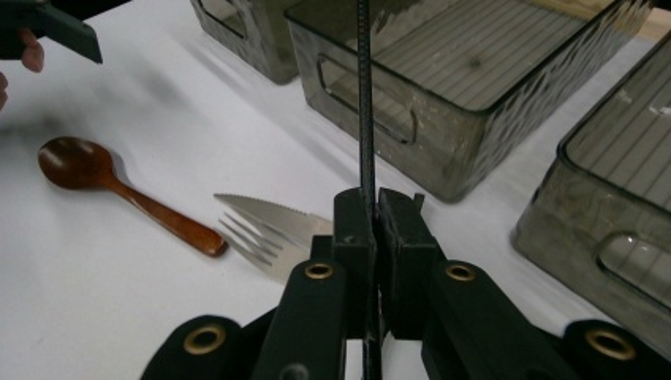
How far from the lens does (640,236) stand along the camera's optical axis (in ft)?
0.418

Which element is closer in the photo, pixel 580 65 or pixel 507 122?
pixel 507 122

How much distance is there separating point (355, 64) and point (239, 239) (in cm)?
12.7

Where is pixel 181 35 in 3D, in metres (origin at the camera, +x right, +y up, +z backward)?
(-0.169, 0.170, -0.376)

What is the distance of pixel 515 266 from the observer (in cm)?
18.6

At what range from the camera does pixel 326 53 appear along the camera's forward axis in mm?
209

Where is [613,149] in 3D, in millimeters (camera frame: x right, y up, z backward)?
(181, 26, -223)

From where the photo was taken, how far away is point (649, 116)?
235 mm

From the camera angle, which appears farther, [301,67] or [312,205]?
[301,67]

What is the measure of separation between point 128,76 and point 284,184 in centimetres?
22.7

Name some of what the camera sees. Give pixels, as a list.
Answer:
- chopstick (366, 102)

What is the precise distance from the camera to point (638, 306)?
0.485 ft

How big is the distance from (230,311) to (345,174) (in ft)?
0.367

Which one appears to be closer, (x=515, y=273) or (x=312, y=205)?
(x=515, y=273)

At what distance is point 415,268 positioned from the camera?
0.070m

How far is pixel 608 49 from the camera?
0.243m

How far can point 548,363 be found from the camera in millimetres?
47

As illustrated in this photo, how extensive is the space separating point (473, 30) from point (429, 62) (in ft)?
0.204
